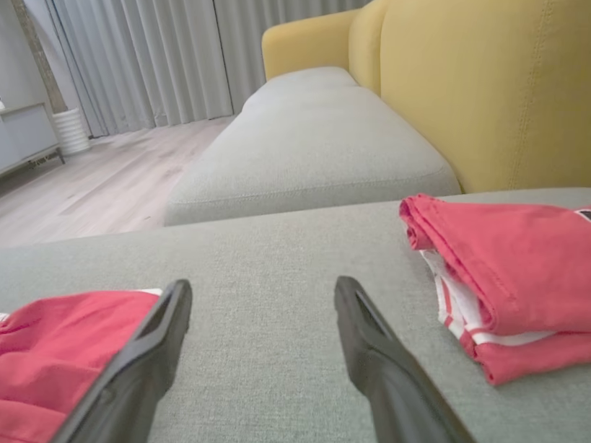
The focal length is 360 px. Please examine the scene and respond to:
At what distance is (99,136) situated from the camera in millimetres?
3856

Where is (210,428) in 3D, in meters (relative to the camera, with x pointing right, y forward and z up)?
(-0.047, 0.185, -0.117)

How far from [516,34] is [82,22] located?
4.09 meters

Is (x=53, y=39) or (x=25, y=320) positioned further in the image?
(x=53, y=39)

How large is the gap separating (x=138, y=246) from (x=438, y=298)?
32.7 cm

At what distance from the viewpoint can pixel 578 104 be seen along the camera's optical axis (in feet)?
1.65

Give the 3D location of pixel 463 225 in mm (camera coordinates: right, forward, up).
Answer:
(122, 275, -4)

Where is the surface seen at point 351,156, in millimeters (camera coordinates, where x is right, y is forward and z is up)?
(101, 691, 118)

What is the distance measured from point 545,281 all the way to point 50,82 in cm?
384.6

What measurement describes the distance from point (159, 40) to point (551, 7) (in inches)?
146.79

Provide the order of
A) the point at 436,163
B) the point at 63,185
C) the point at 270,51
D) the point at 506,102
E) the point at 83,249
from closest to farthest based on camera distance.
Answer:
the point at 83,249 → the point at 506,102 → the point at 436,163 → the point at 63,185 → the point at 270,51

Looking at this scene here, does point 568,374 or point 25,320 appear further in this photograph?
point 25,320

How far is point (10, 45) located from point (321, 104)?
10.293ft

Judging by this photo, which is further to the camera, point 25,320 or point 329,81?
point 329,81

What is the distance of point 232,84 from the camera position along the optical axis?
3.68m

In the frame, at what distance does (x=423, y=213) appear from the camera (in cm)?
28.8

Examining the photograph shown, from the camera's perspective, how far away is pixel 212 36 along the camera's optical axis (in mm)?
3491

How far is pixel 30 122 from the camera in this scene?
8.307 ft

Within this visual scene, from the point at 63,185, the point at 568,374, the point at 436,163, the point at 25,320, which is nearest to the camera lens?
the point at 568,374

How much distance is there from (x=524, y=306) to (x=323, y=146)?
1.882ft

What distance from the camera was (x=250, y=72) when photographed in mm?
3630

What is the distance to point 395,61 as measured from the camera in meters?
1.23

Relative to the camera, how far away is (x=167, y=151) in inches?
105.09
